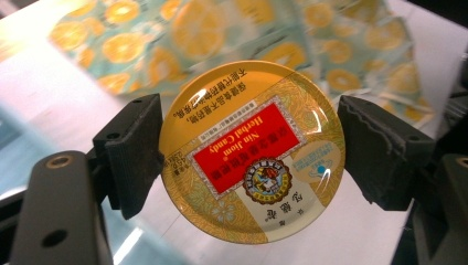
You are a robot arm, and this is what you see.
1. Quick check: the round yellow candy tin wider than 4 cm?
yes
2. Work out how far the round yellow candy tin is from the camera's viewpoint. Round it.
10 cm
